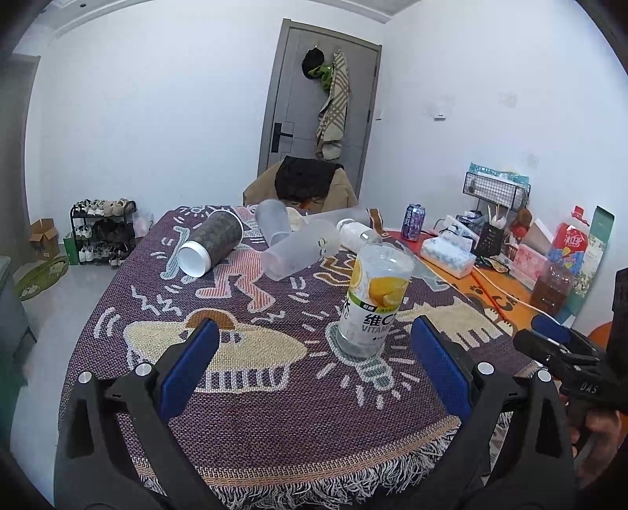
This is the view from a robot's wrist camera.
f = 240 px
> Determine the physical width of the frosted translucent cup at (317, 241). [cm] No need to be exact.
It's about 7 centimeters across.
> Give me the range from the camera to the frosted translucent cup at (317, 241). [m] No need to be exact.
Looks like 0.45 meters.
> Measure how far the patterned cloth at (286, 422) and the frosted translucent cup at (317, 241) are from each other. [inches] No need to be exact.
About 13 inches apart.
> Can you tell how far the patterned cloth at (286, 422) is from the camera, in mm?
Close to 188 millimeters.
